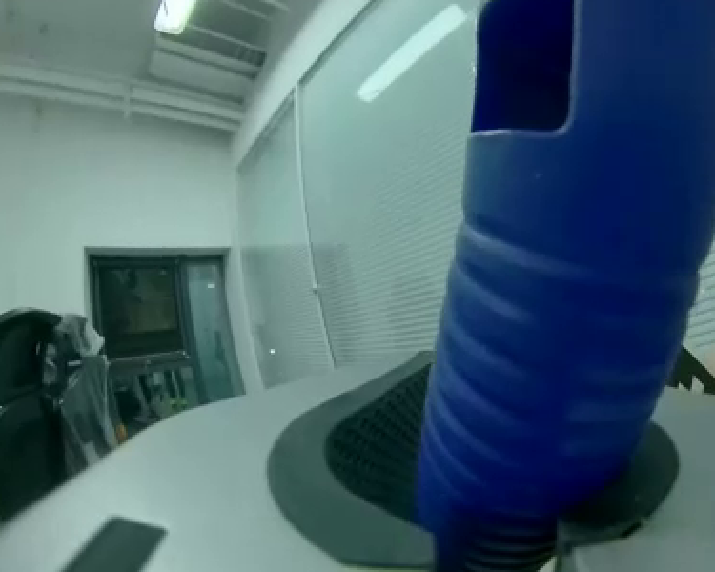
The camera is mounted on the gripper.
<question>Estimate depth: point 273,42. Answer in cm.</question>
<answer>210.3 centimetres</answer>
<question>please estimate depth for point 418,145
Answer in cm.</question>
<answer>93.1 centimetres</answer>
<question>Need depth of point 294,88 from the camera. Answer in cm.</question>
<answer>170.7 centimetres</answer>
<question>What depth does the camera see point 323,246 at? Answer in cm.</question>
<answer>151.2 centimetres</answer>
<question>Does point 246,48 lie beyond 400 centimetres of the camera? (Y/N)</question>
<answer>N</answer>
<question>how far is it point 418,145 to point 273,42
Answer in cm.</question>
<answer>225.4 centimetres</answer>
